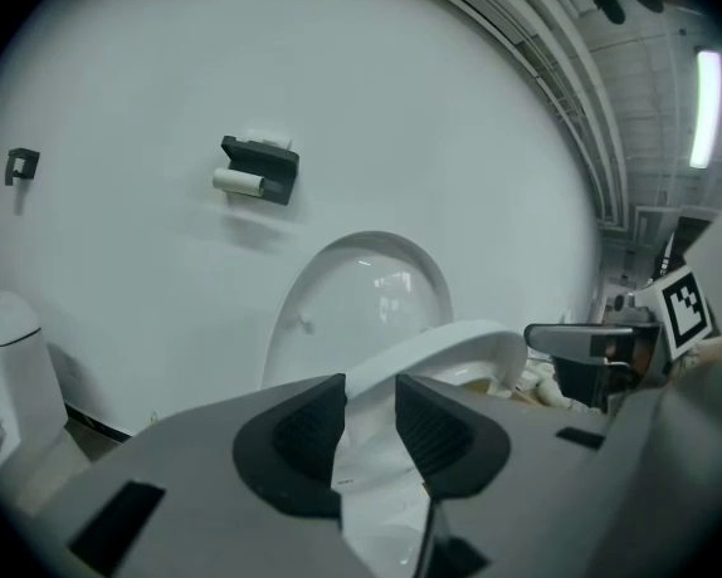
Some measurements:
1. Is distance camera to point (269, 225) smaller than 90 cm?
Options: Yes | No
Yes
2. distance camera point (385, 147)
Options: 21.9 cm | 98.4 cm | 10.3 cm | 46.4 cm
46.4 cm
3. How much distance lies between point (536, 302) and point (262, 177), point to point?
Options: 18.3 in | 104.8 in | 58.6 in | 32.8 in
58.6 in
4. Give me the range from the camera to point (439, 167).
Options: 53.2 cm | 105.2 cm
53.2 cm
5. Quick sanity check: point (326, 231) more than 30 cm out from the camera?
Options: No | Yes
Yes
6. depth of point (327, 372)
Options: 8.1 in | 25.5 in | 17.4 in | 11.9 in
11.9 in
